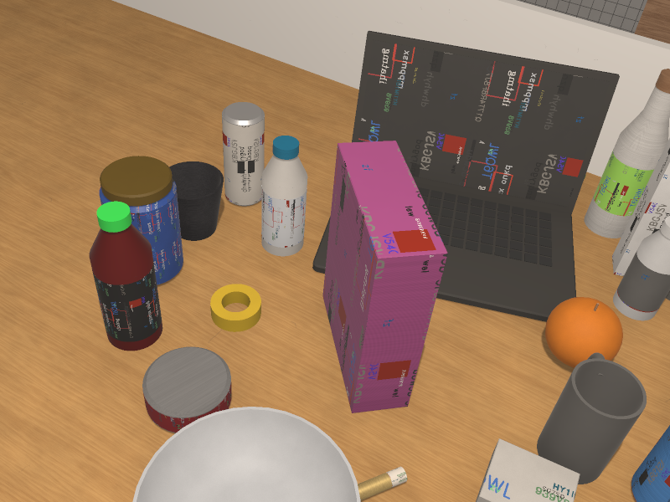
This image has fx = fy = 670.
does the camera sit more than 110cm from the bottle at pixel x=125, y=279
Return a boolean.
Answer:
False
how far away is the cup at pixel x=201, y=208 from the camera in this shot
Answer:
81.2cm.
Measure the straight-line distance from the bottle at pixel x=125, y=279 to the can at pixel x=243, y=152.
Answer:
26.7cm.
